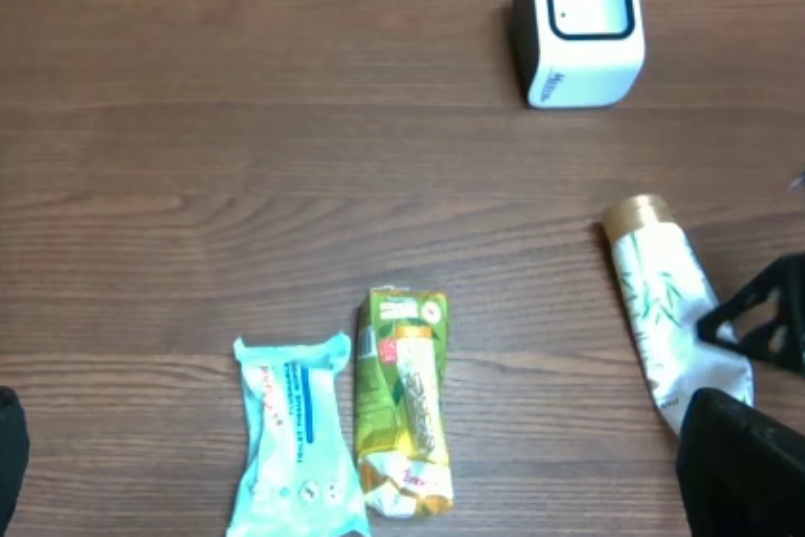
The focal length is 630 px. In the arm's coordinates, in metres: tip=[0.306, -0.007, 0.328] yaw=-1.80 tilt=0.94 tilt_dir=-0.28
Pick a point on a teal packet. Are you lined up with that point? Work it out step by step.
Teal packet: pixel (298, 507)
Going straight down, the gripper lands at: (298, 499)
Gap right in the picture ≈ 0.000 m
Gap up in the picture ≈ -0.004 m
Picture right, in the arm's axes = (cos(yaw), sin(yaw)) = (cos(-1.80), sin(-1.80)) = (-0.227, -0.974)
Picture up, in the arm's axes = (-sin(yaw), cos(yaw)) = (0.974, -0.227)
Move = gap right × picture right + gap up × picture up = 0.000 × (-0.227, -0.974) + (-0.004) × (0.974, -0.227) = (-0.004, 0.001) m
New position = tip + move = (0.306, -0.007) + (-0.004, 0.001) = (0.302, -0.006) m
Distance to move = √((-0.004)² + 0.001²) = 0.004 m
Lined up (within 0.02 m)? 0.004 < 0.02, so yes
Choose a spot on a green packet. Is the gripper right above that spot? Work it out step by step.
Green packet: pixel (405, 315)
Going straight down, the gripper lands at: (298, 499)
Gap right in the picture ≈ 0.063 m
Gap up in the picture ≈ 0.107 m
Picture right, in the arm's axes = (cos(yaw), sin(yaw)) = (cos(-1.80), sin(-1.80)) = (-0.227, -0.974)
Picture up, in the arm's axes = (-sin(yaw), cos(yaw)) = (0.974, -0.227)
Move = gap right × picture right + gap up × picture up = 0.063 × (-0.227, -0.974) + 0.107 × (0.974, -0.227) = (0.090, -0.086) m
New position = tip + move = (0.306, -0.007) + (0.090, -0.086) = (0.396, -0.093) m
Distance to move = √(0.090² + (-0.086)²) = 0.124 m
Lined up (within 0.02 m)? 0.124 ≥ 0.02, so no
